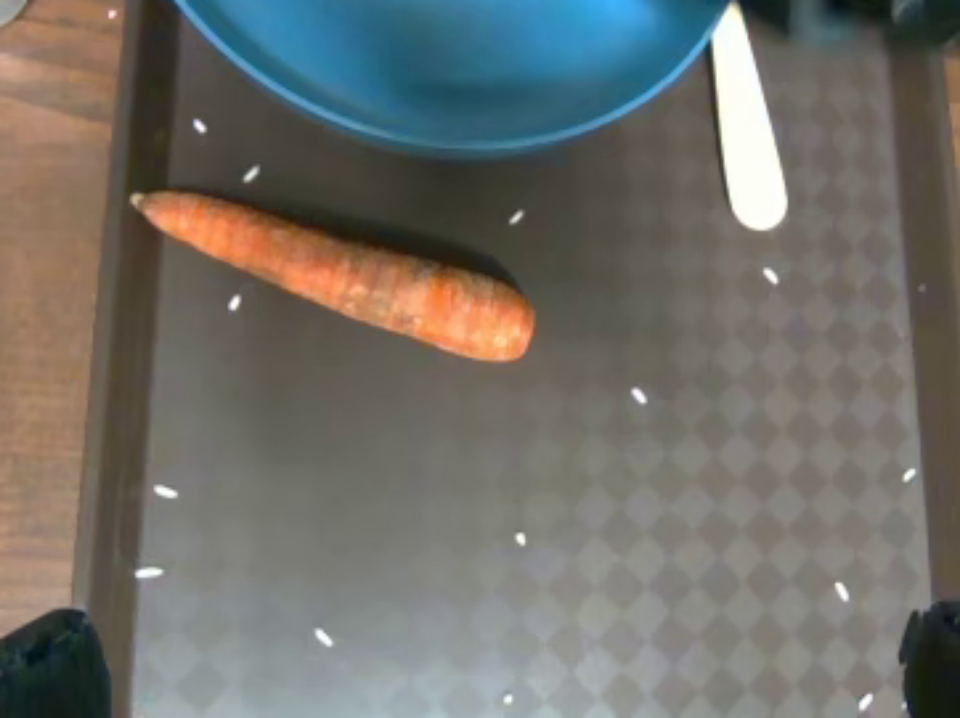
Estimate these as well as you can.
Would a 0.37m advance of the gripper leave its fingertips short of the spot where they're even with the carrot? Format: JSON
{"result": false}
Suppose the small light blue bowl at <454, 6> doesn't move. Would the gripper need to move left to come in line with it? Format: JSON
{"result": true}
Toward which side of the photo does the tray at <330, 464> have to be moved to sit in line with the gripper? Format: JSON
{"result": "right"}
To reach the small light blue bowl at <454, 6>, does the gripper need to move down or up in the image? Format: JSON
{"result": "up"}
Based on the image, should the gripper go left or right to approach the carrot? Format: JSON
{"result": "left"}
